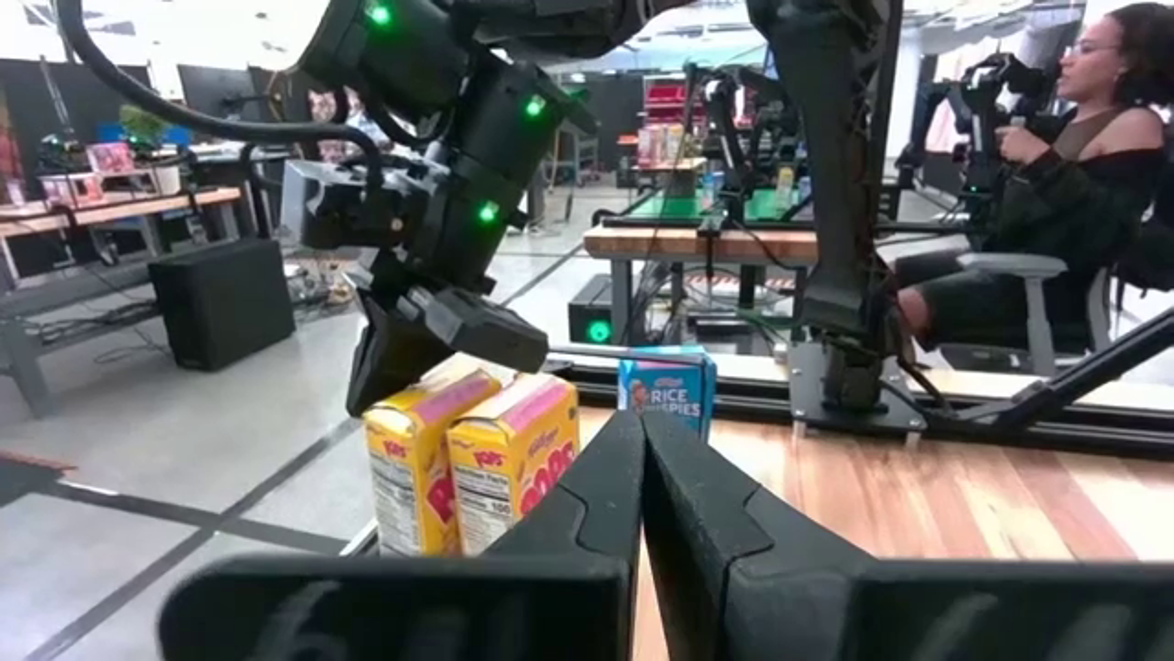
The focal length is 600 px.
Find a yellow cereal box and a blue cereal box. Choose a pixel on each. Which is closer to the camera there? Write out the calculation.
Yellow cereal box: pixel (516, 437), depth ~ 31.0 cm
Blue cereal box: pixel (663, 386), depth ~ 49.5 cm
Comparison: 31.0 < 49.5
Closer: yellow cereal box
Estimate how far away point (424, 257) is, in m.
0.301
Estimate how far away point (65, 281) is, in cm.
288.5
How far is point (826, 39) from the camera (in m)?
0.436
